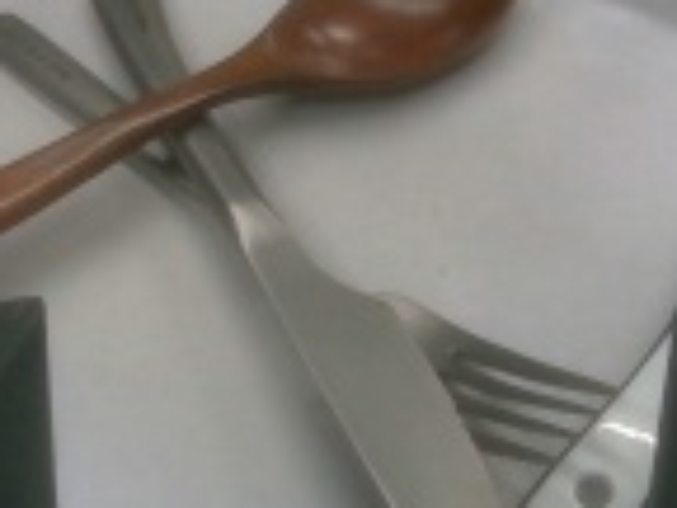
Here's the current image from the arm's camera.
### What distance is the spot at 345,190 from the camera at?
9.0 inches

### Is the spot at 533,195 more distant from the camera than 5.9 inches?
Yes

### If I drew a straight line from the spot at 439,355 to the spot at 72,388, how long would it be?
2.9 inches

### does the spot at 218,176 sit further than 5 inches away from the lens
Yes

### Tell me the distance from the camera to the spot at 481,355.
7.8 inches

